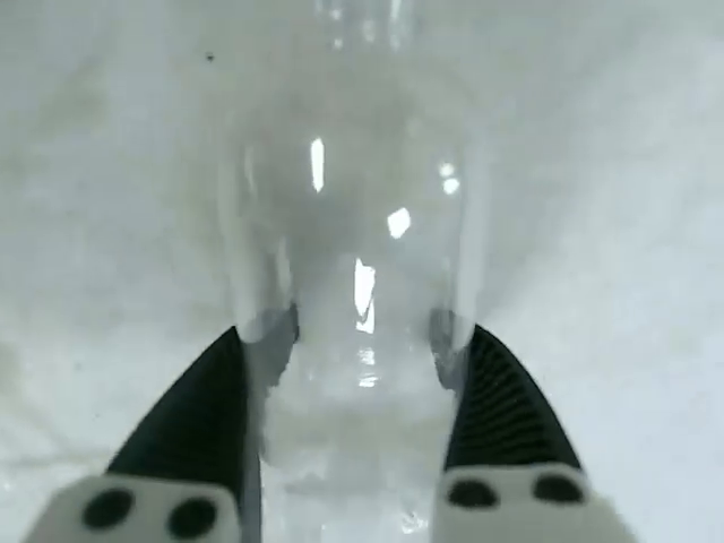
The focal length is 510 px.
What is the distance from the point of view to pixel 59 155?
10.6 centimetres

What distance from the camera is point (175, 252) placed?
0.12 meters

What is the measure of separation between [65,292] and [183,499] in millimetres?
63

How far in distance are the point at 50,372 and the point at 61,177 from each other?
55 mm

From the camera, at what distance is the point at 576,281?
0.12m

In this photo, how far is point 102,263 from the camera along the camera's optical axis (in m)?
0.12

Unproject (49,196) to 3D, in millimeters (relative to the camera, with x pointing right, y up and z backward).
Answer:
(-70, 16, -110)

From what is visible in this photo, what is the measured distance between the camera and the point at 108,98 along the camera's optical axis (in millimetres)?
98

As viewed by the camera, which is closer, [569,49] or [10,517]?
[569,49]

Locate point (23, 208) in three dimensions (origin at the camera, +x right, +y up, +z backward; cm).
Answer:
(-7.5, 1.3, -10.9)

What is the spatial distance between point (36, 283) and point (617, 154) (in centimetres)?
13.2

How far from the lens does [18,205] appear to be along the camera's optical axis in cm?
10.9

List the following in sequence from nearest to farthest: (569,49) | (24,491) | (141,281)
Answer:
(569,49) → (141,281) → (24,491)

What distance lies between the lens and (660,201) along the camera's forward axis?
0.359ft

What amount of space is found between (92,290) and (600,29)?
0.12 m

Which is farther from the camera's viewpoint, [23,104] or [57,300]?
[57,300]

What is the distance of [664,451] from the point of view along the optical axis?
14.4 cm
